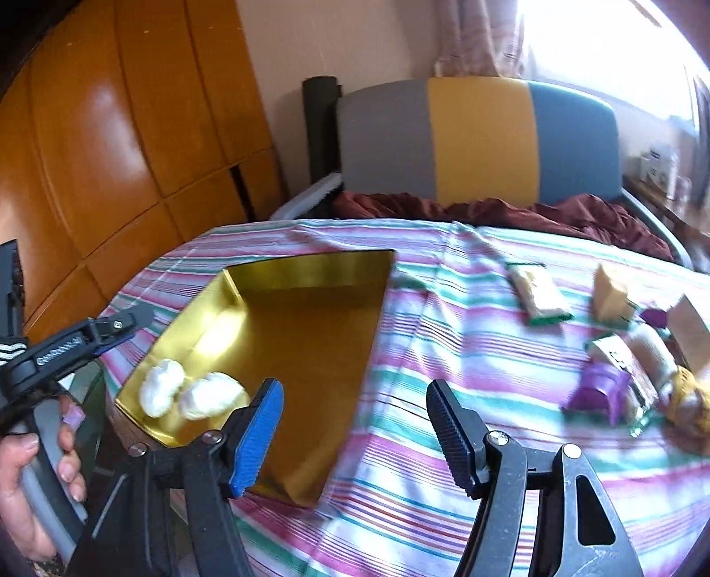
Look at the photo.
> For my depth test, please say which of the spot at pixel (x=339, y=431) and the spot at pixel (x=514, y=275) is the farther object.
The spot at pixel (x=514, y=275) is the farther one.
> How far off is the spot at pixel (x=498, y=120) from whoever took this picture?
The depth is 25.8 in.
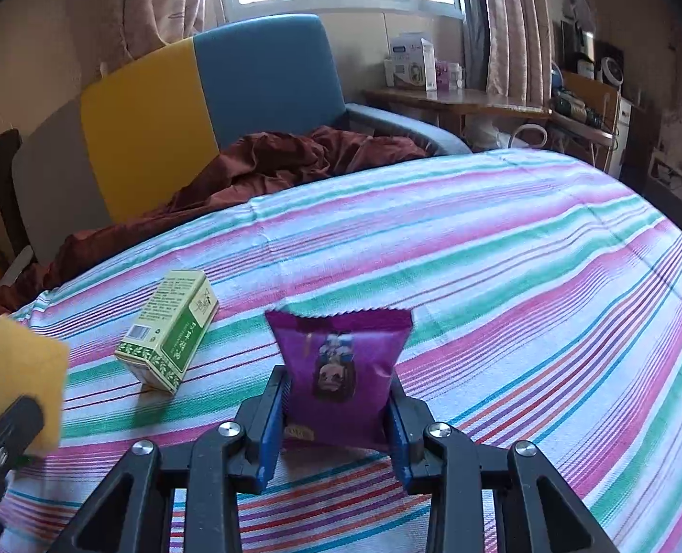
> For my depth test, please say which of the spot at pixel (x=577, y=278) and the spot at pixel (x=419, y=152) is the farther object.
The spot at pixel (x=419, y=152) is the farther one.
> How far off is the spot at pixel (x=398, y=446) from whoever took this picture?
The depth is 3.0 in.
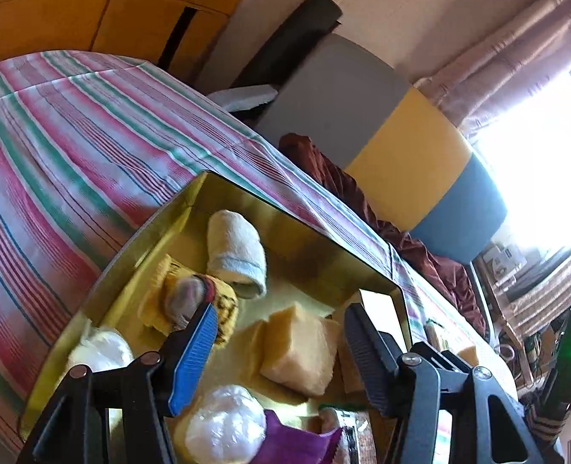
> For my depth test, please say which of the spot at pixel (x=472, y=225) and the spot at pixel (x=61, y=253) is the farther object.
The spot at pixel (x=472, y=225) is the farther one.
> How far off is the spot at pixel (x=273, y=364) from whoever took this picture?
The depth is 7.0 in.
